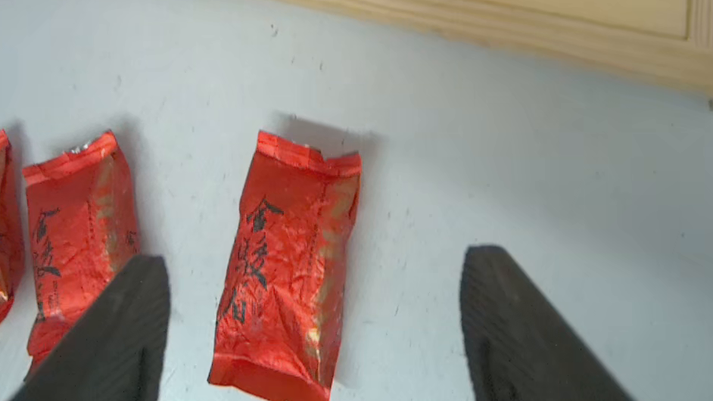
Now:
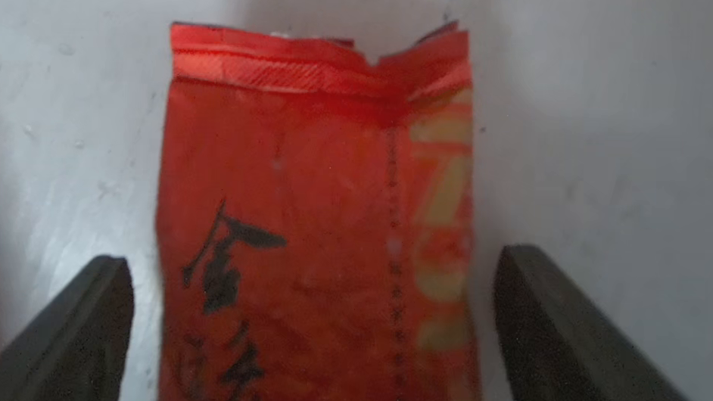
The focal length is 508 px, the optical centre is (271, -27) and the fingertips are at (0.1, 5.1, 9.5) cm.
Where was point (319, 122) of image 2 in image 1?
[302, 178]
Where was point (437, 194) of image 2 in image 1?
[336, 208]
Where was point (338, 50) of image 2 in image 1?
[314, 152]
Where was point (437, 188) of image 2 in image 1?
[337, 206]
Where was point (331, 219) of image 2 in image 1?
[300, 210]
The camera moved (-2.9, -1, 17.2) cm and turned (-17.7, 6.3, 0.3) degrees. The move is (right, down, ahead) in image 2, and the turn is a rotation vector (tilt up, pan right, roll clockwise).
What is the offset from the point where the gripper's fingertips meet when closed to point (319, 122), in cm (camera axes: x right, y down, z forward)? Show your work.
In image 1: (302, 178)
Lens distortion: small, but non-square pixels can throw off triangulation
Depth ≈ 8.5 cm
Right of the camera ≈ 0.8 cm
Down from the camera ≈ 2.3 cm
Offset = (right, down, depth) - fingertips = (0.8, 2.3, 8.5) - (0.1, 5.1, 9.5) = (0.7, -2.8, -1.0) cm
Is that point where the fingertips would close? no
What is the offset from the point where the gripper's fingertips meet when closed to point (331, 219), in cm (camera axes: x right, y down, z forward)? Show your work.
In image 1: (300, 210)
Lens distortion: small, but non-square pixels can throw off triangulation
Depth ≈ 8.2 cm
Right of the camera ≈ 0.9 cm
Down from the camera ≈ 3.7 cm
Offset = (right, down, depth) - fingertips = (0.9, 3.7, 8.2) - (0.1, 5.1, 9.5) = (0.8, -1.4, -1.3) cm
Is that point where the fingertips would close? no
